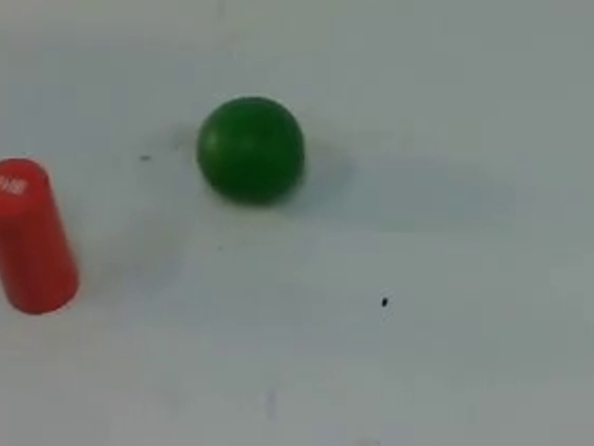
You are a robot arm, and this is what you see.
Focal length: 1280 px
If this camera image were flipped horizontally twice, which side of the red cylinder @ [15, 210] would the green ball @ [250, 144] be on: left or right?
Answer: right
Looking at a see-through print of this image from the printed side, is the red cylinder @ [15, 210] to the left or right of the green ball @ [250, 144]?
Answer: left
